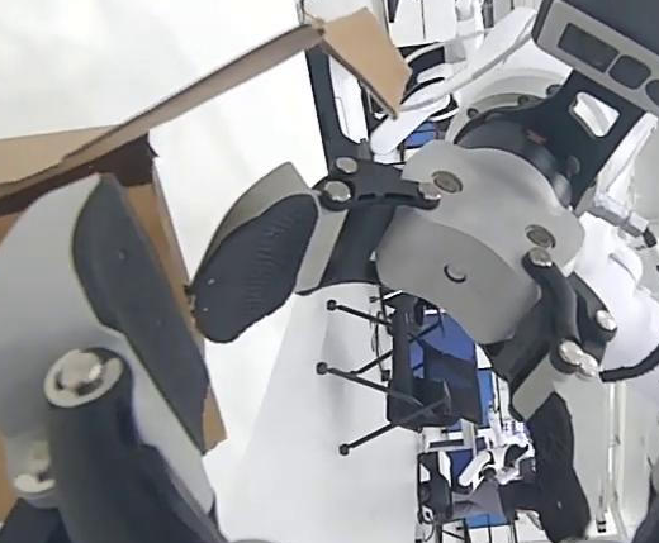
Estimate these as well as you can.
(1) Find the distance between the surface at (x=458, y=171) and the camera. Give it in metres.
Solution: 0.217
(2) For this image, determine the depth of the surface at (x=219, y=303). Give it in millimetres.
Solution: 188
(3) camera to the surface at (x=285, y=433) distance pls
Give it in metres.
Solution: 2.646
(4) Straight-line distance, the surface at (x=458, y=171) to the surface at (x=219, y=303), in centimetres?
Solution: 9.6
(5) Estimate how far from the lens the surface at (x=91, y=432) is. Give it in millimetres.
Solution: 80
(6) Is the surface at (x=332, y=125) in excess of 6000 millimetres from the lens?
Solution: no
